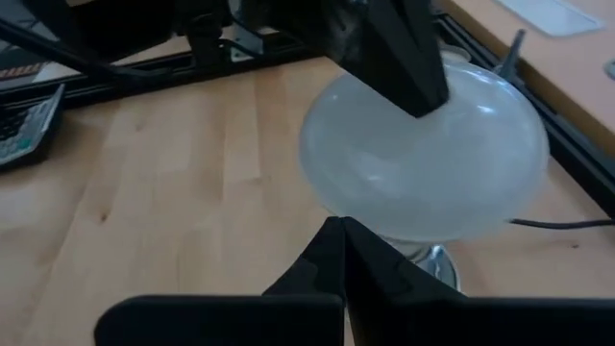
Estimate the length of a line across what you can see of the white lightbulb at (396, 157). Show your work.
Real size ≈ 9.1 cm
Edge pixels: (304, 170), (546, 138)
Size in pixels = √((546 - 304)² + (170 - 138)²) = 244 px
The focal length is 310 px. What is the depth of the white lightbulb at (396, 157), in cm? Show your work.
Distance from the camera = focal length × real size / size in pixels = 310 × 9.1 / 244 = 11.6 cm
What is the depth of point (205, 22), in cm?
44.7
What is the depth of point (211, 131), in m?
0.409
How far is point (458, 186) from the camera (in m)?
0.107
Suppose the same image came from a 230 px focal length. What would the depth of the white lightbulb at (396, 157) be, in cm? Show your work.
Distance from the camera = focal length × real size / size in pixels = 230 × 9.1 / 244 = 8.6 cm
